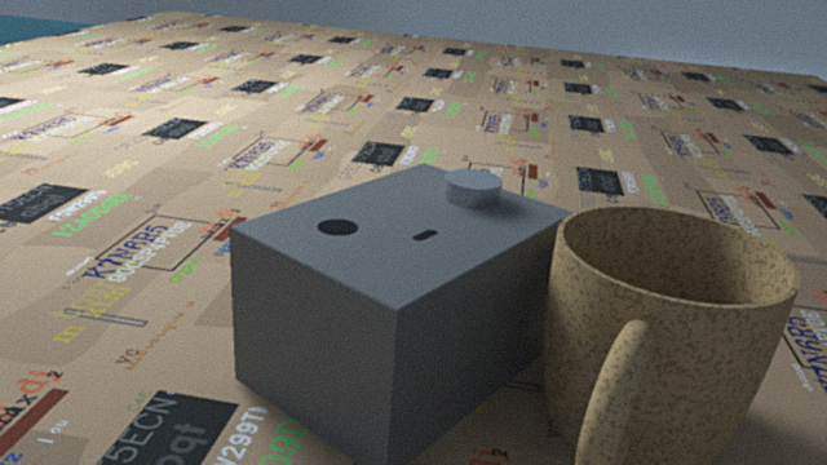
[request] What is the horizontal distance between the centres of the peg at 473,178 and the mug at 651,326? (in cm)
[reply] 7.9
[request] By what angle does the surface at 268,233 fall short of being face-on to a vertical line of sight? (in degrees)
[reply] 0
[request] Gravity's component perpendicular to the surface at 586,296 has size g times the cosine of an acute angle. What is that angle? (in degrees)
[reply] 90
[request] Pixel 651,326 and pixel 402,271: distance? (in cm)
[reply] 7.5
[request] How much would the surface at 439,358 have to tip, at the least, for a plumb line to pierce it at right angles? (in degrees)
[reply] 90
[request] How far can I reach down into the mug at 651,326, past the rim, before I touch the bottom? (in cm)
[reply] 6.4
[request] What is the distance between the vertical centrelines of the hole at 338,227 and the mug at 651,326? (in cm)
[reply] 11.2
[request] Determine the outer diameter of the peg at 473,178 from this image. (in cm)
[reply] 2.3
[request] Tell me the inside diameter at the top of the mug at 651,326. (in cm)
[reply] 7.2
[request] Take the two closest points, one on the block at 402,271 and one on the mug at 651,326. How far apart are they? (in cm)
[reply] 0.6
